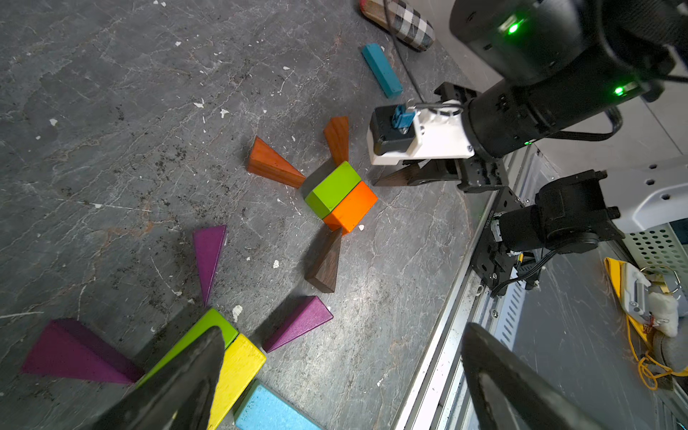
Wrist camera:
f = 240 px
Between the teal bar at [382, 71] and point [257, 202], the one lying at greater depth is the teal bar at [382, 71].
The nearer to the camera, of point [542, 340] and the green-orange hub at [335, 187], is the green-orange hub at [335, 187].
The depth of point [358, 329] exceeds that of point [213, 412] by 9.3 cm.
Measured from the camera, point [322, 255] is 25.3 cm away.
